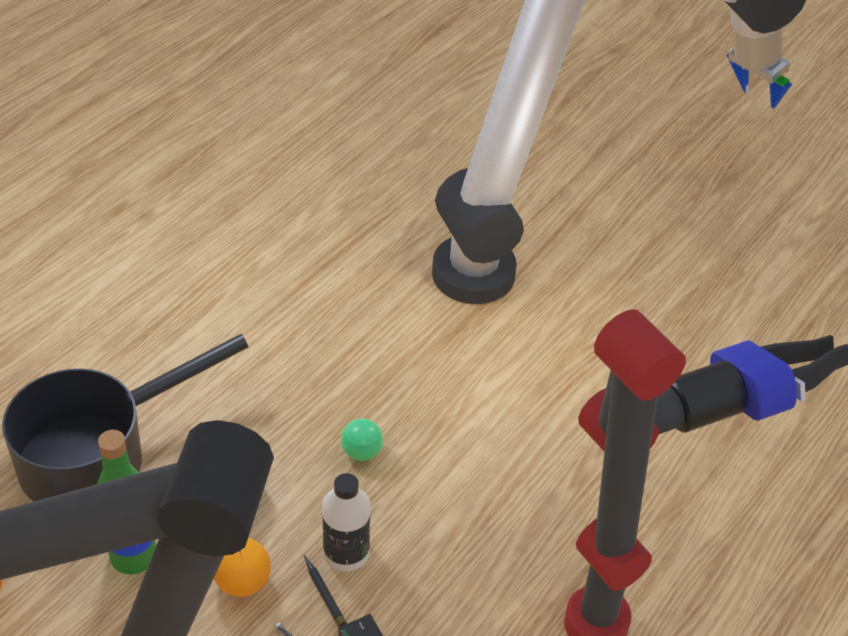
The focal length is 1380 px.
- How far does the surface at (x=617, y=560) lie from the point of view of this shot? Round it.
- about 1.6 m
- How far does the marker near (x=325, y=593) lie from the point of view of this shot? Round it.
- about 1.7 m
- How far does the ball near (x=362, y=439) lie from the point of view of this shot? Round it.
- about 1.8 m
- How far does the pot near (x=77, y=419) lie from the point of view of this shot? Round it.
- about 1.9 m
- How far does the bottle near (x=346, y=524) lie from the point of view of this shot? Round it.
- about 1.7 m
